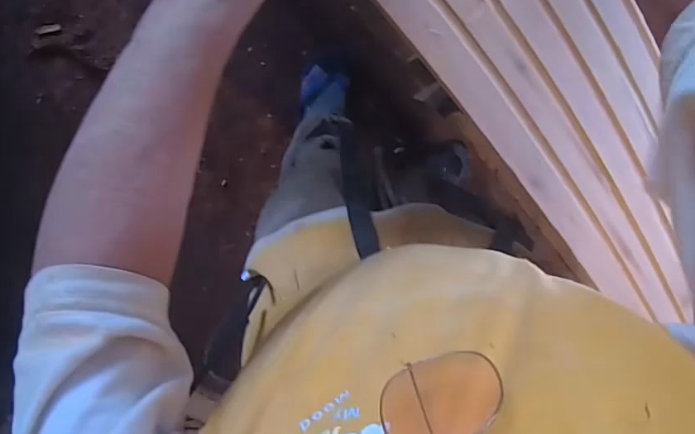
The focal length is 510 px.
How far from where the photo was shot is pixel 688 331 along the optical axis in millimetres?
193

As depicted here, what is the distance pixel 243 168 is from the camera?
48.86 inches

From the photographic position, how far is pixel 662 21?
8.35 inches

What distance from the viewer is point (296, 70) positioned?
1172 mm

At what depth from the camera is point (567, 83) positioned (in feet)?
1.243

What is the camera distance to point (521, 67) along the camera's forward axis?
0.370 m

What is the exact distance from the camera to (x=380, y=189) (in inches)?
26.71

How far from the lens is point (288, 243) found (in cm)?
51.5

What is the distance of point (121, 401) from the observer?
0.223 meters
